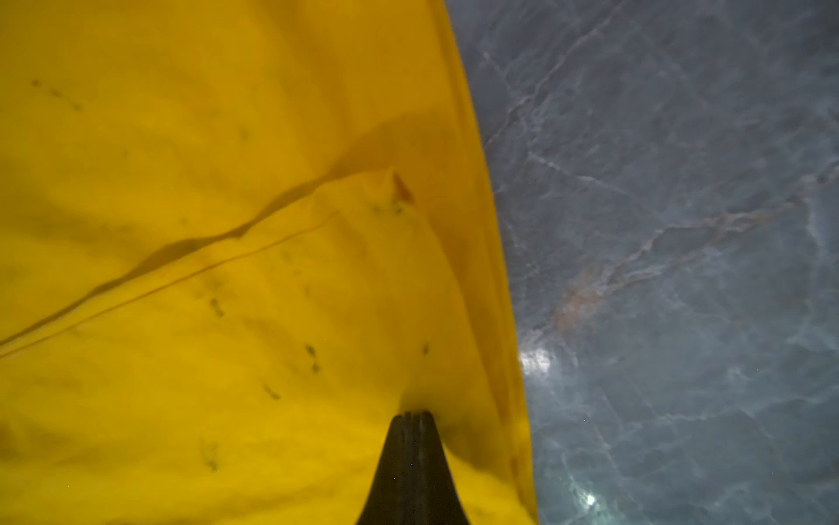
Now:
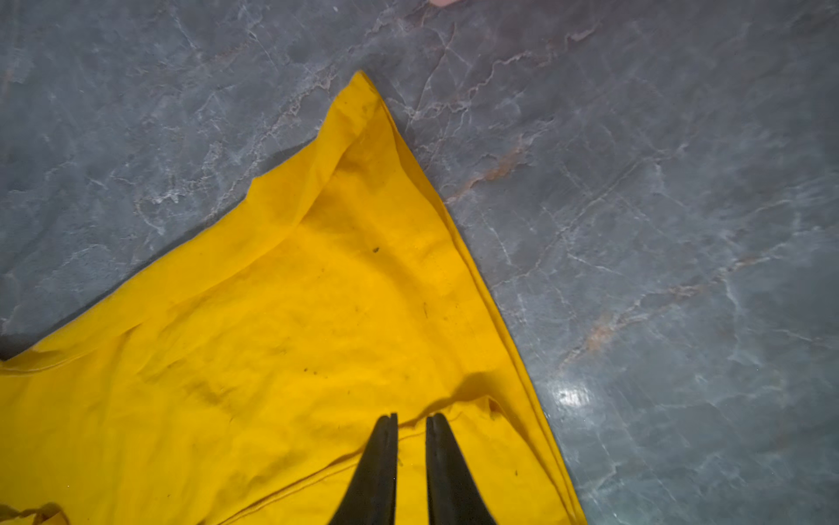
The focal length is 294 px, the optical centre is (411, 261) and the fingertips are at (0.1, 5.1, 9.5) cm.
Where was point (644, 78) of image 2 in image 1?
out of view
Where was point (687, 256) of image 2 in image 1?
[748, 152]
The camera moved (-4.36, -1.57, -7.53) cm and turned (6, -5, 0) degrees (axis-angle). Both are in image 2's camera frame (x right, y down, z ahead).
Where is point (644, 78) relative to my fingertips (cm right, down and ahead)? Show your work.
In image 1: out of view, so can't triangulate
Depth ≈ 13.8 cm
Right of the camera ≈ 11.0 cm
Down from the camera ≈ -8.0 cm
Offset = (right, down, depth) − fingertips = (11.0, -8.0, 13.8) − (0.1, 5.1, 9.5) = (10.9, -13.1, 4.3) cm
Between the fingers? no
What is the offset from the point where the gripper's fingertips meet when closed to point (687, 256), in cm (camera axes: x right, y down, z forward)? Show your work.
In image 1: (748, 152)
Lens distortion: small
Corrected for the turn = (748, 152) rotated by (-6, 5, 0) degrees = (800, 176)
Parallax in x = 800 − 687 = 113 px
Pixels from centre = 800 − 411 = 389 px
Depth = (focal length × move right − pixels from centre × move ahead) / parallax = (294 × (-4.36) − 389 × (-7.53)) / 113 = (-1281.84 − (-2929.17)) / 113 = 1647.33 / 113 = 14.6 cm
Right of the camera = (x − centre x) × depth / focal length = (687 − 411) × 14.6 / 294 = 13.7 cm
Down from the camera = (y − centre y) × depth / focal length = (256 − 261) × 14.6 / 294 = -0.2 cm
Offset = (right, down, depth) − fingertips = (13.7, -0.2, 14.6) − (0.1, 5.1, 9.5) = (13.6, -5.3, 5.1) cm
Between the fingers? no
